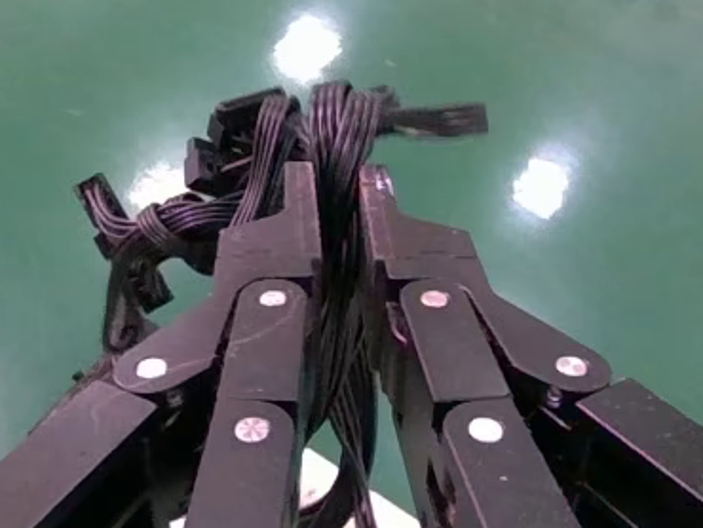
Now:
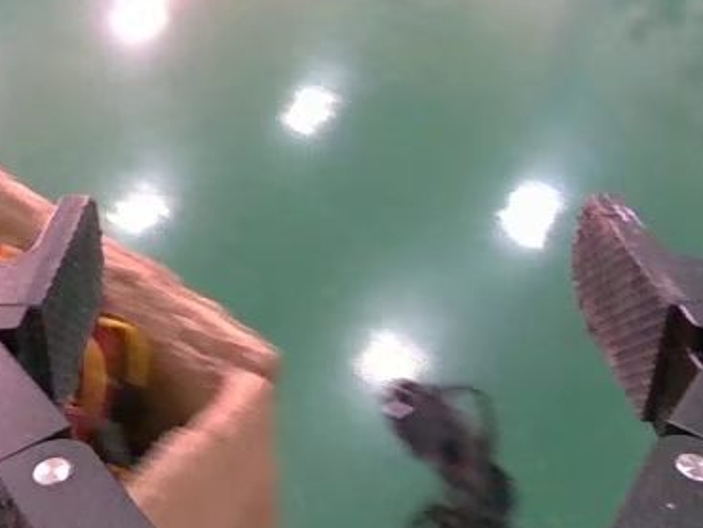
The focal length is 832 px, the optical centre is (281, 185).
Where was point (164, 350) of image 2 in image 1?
out of view
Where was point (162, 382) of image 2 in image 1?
out of view
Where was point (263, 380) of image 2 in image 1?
out of view
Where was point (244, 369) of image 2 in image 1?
out of view
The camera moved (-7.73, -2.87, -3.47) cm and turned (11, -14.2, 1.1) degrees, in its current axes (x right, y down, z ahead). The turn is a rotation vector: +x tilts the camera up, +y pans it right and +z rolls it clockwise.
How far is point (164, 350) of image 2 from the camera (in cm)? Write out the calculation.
Match in image 1: out of view, so can't triangulate
Depth by eye ≈ 42.4 cm
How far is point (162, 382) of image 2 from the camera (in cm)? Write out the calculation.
Match in image 1: out of view, so can't triangulate
Depth by eye ≈ 42.7 cm
